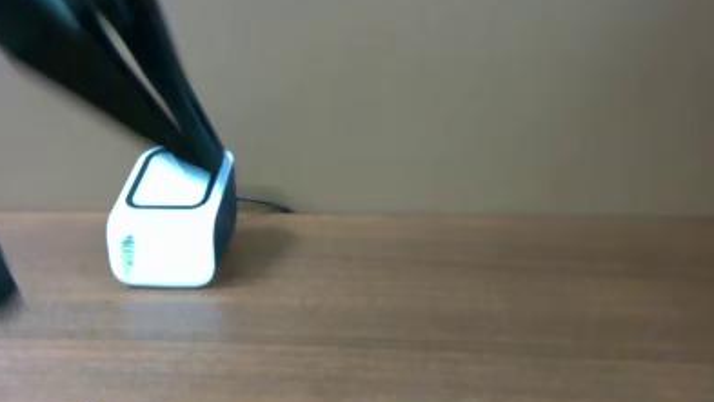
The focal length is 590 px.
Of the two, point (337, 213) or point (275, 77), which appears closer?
point (275, 77)

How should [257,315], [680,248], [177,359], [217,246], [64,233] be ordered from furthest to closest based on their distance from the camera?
[64,233] → [680,248] → [217,246] → [257,315] → [177,359]

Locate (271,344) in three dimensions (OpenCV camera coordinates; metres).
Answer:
(-0.061, 0.104, 0.427)

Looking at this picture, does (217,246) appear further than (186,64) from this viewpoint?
No

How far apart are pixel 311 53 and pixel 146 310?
283 millimetres

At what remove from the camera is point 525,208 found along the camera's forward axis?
24.93 inches

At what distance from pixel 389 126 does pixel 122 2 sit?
440 mm

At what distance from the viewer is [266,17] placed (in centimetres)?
57.4

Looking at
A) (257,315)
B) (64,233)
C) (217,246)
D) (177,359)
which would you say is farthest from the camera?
(64,233)

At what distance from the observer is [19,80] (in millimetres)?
612

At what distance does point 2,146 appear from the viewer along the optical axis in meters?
0.64

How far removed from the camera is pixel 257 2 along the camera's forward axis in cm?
56.9

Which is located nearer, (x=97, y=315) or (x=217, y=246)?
(x=97, y=315)

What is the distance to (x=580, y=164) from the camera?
2.004 feet

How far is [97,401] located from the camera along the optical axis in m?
0.37

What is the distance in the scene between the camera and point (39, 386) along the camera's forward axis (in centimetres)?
38.9

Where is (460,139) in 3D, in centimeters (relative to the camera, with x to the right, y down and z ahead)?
(10.8, -6.3, 60.8)

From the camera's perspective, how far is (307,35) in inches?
22.76

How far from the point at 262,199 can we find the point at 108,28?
1.617ft

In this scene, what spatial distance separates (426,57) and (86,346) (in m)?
0.39

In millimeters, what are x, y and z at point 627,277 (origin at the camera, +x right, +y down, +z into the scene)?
(240, 67, 505)

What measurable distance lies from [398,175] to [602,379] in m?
0.31

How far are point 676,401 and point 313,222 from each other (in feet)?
1.24
